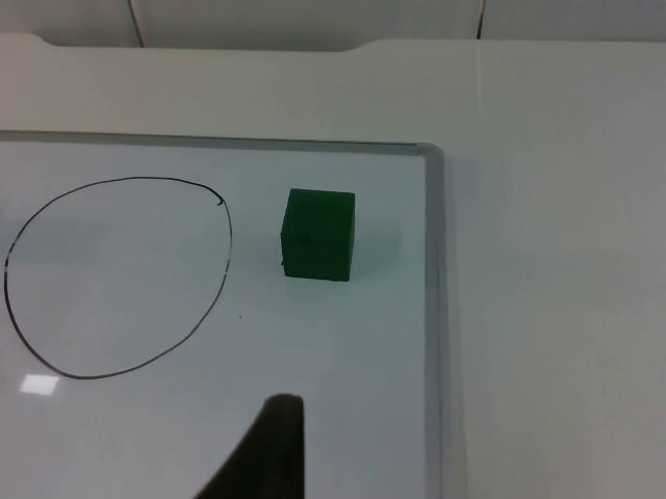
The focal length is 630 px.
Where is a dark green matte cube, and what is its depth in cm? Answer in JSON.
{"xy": [317, 226], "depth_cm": 45.3}
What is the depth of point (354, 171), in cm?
57.2
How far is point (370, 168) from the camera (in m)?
0.572
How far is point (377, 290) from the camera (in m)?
0.479
